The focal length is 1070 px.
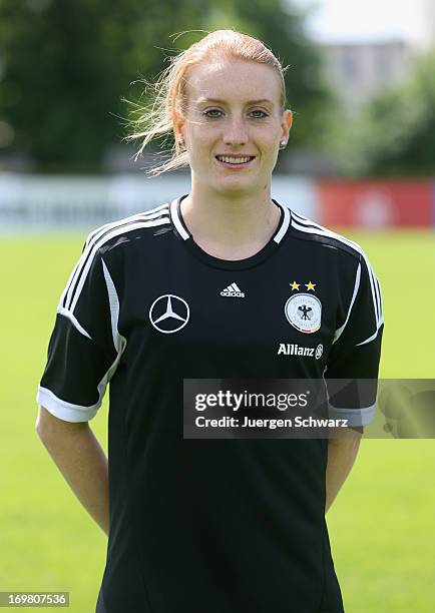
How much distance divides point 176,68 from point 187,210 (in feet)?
1.23

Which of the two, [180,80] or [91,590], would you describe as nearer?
[180,80]

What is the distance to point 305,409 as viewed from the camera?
257 cm

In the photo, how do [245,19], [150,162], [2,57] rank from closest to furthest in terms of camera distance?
[150,162], [2,57], [245,19]

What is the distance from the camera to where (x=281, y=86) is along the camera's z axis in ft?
8.49

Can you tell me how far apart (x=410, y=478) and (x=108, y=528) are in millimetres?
3914

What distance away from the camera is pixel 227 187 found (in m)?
2.49

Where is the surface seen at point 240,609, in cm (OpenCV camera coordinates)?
(5, 69, 244)

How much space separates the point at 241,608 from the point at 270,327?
2.12 ft

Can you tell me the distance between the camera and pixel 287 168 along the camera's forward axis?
2000 inches

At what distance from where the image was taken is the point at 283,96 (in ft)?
8.55

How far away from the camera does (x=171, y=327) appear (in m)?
2.42

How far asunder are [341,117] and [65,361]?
196 feet

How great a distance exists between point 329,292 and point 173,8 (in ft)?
151

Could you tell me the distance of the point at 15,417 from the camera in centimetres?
788

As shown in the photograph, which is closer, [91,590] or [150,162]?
[150,162]

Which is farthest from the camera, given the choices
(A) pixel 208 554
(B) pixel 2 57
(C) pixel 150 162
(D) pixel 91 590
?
(B) pixel 2 57

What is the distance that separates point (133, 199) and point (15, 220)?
3.31 metres

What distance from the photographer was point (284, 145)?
108 inches

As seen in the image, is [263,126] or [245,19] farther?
[245,19]

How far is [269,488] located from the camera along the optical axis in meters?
2.43

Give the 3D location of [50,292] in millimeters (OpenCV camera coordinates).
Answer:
(-2481, -201, 15852)

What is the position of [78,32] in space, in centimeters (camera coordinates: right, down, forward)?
(-575, -1136, 4419)
